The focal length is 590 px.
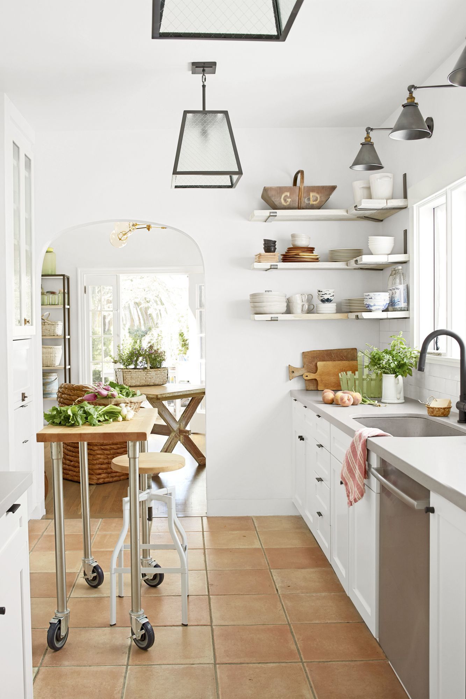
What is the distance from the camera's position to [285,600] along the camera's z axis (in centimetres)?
296

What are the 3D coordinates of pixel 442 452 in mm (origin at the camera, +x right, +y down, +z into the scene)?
(755, 373, 2113)

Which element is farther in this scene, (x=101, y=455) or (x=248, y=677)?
(x=101, y=455)

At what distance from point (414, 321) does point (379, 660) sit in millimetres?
2018

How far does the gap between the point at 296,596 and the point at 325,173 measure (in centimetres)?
288

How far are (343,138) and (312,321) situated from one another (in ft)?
4.44

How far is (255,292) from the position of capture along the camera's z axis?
427 centimetres

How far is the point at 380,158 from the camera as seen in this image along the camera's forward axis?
4.18 meters

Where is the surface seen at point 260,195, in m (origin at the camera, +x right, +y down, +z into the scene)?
(0.20, -1.12, 4.28)

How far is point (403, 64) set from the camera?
3156 millimetres

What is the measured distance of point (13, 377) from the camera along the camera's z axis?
3.72 metres

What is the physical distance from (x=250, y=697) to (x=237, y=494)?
7.00ft

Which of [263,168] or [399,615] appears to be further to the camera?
[263,168]

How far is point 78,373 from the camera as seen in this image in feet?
24.6

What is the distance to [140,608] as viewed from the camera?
8.26 ft

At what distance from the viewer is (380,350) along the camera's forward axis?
4344mm

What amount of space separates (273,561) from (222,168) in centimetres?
222

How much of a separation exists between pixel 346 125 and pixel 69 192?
6.69 feet

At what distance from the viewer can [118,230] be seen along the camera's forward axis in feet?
19.2

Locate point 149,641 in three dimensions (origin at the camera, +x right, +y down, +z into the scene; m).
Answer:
(-0.36, 1.24, 2.49)

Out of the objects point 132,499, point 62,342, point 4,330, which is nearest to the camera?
point 132,499

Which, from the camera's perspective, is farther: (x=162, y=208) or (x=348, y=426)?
(x=162, y=208)

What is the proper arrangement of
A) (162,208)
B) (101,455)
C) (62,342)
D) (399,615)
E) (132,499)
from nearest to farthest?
(399,615)
(132,499)
(162,208)
(101,455)
(62,342)
